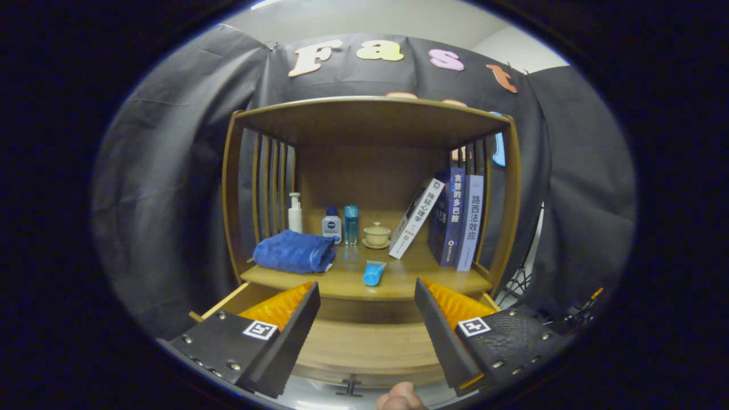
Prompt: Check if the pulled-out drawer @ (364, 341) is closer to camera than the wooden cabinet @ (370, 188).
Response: Yes.

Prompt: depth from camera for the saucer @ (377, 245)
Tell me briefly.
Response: Somewhere near 53.2 cm.

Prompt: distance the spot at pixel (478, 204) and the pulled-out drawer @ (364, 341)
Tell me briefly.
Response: Close to 40.2 cm.

